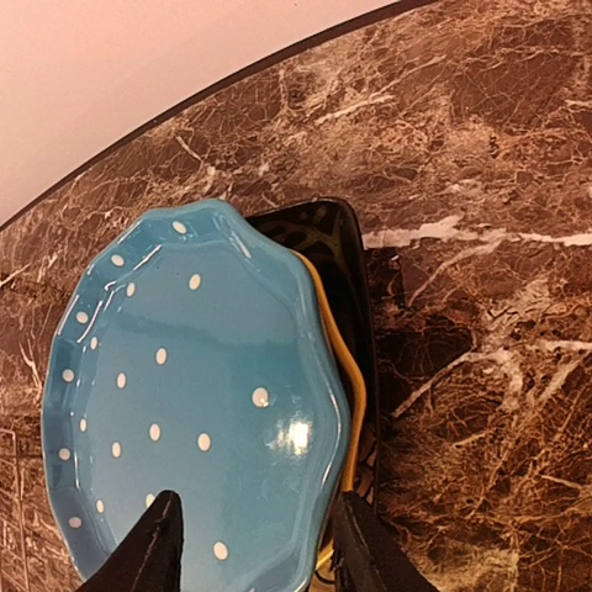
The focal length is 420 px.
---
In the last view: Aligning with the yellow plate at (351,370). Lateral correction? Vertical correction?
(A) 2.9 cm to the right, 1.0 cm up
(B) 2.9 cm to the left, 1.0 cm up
A
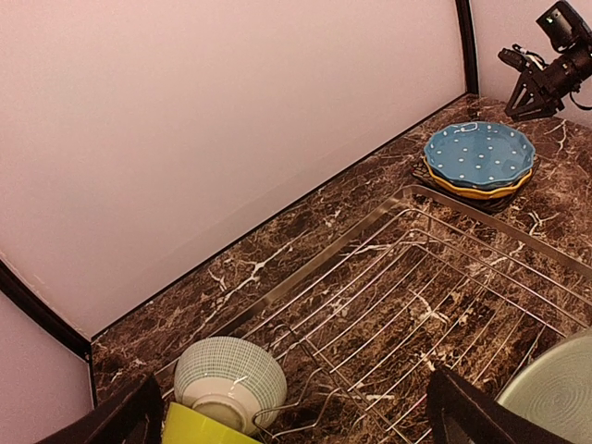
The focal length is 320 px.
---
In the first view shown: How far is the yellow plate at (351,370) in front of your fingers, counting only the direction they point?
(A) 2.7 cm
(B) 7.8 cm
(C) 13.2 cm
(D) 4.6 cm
D
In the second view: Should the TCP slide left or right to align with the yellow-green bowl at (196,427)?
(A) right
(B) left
B
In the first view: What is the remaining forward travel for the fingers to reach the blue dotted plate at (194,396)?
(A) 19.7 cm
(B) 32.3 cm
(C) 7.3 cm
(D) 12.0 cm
C
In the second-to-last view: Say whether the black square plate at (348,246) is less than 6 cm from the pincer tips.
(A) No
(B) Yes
A
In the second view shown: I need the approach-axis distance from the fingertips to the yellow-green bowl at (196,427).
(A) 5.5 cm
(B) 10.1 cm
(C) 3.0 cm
A
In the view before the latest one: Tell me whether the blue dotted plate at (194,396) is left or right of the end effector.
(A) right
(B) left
B
